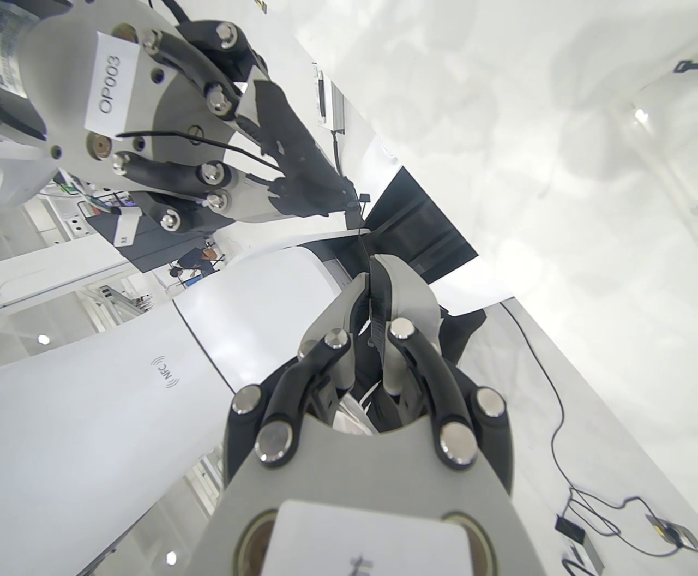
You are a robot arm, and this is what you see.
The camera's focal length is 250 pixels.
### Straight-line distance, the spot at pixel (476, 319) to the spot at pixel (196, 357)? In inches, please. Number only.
33.4

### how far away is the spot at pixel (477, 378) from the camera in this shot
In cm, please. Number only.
132.1

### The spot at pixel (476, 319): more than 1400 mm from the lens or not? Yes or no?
no

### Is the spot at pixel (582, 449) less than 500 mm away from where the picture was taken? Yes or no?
no

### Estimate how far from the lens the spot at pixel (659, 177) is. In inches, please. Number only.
5.7

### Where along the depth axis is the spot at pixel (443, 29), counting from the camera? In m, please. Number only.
0.188

